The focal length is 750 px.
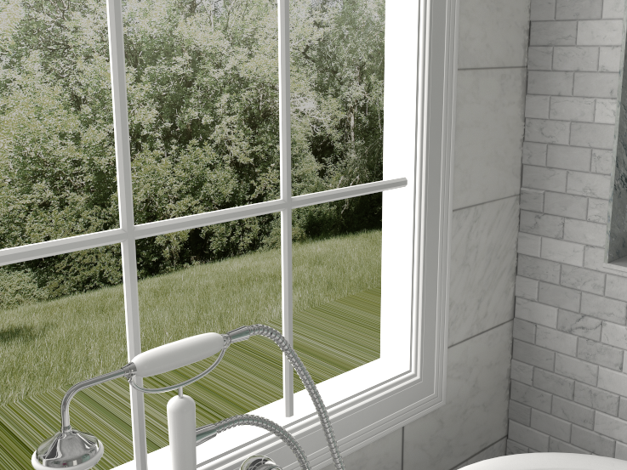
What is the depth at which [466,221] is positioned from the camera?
2034mm

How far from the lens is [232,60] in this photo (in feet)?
24.8

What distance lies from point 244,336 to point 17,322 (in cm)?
578

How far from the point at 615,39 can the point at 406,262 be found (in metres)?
0.78

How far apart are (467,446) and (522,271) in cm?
54

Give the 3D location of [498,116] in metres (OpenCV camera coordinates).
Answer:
(0.51, -0.32, 2.05)

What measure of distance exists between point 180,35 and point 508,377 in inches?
222

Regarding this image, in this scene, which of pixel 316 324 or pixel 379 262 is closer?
pixel 316 324

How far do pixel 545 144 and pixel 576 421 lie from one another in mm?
801

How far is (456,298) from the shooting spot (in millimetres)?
2065

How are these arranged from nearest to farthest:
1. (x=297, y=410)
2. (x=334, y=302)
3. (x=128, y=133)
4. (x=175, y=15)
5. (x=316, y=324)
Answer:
(x=128, y=133) → (x=297, y=410) → (x=175, y=15) → (x=316, y=324) → (x=334, y=302)

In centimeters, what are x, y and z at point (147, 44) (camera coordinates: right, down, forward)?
(-153, -176, 690)

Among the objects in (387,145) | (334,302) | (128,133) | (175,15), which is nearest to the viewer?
(128,133)

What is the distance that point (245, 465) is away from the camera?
1.44 m

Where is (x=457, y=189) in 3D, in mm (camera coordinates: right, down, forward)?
(379, -121, 1980)

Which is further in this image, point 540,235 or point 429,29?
point 540,235

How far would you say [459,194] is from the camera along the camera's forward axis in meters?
1.99

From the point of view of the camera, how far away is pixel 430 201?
1.91m

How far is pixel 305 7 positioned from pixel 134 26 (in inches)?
82.7

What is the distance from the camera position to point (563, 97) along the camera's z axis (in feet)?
6.69

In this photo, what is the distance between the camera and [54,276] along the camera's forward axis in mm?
6712

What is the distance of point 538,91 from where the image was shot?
209cm

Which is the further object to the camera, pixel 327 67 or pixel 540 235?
pixel 327 67
